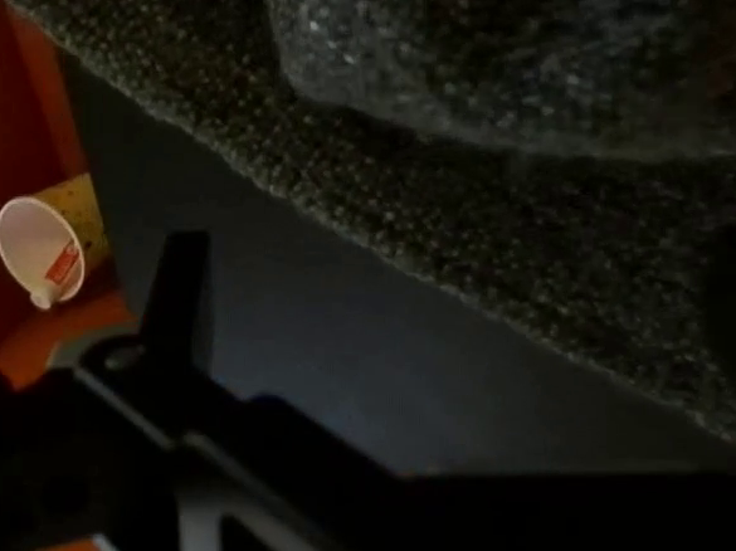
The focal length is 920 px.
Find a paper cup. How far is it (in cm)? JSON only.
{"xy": [52, 227], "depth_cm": 73.6}
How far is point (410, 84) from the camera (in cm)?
14.2
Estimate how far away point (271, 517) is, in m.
0.08
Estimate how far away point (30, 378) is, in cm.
66.9
